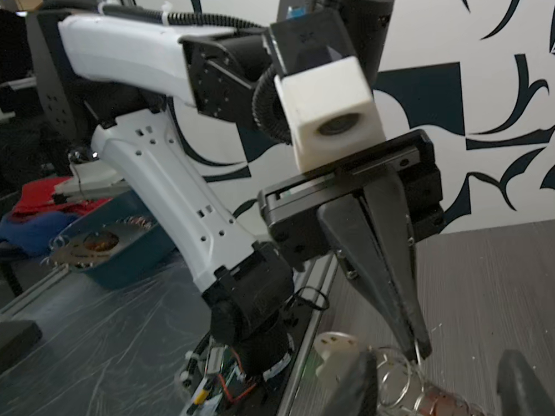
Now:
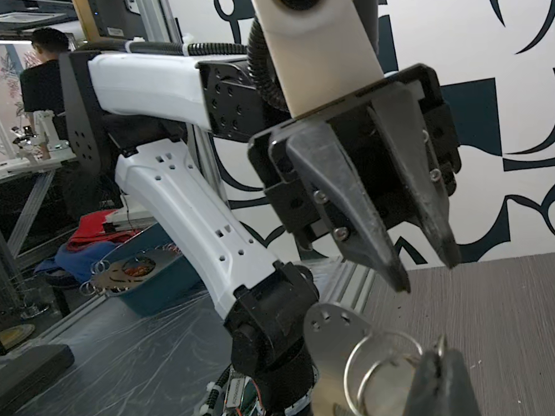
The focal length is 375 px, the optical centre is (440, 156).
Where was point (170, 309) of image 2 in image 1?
[138, 283]
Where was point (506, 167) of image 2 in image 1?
[469, 146]
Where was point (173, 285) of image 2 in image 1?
[140, 260]
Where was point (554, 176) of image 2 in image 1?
[512, 155]
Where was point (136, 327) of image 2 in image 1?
[103, 301]
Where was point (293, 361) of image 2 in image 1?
[269, 332]
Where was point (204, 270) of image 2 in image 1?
[186, 249]
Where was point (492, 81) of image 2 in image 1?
[457, 65]
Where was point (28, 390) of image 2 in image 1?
out of view
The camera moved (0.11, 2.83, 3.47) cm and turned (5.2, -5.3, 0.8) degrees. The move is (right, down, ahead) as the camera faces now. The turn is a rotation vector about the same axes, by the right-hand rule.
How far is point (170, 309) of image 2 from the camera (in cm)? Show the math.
In image 1: (138, 283)
Lens distortion: small, but non-square pixels can throw off triangulation
Depth ≈ 66.3 cm
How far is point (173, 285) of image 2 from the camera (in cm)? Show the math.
In image 1: (140, 260)
Lens distortion: small, but non-square pixels can throw off triangulation
Depth ≈ 67.4 cm
